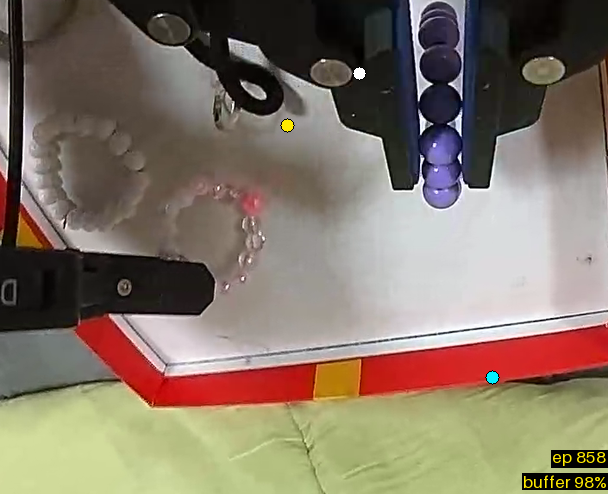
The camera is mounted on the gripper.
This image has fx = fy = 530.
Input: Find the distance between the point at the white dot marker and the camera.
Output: 8.0 cm
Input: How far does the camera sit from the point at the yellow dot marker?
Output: 19.2 cm
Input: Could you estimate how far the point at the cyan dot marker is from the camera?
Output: 21.9 cm
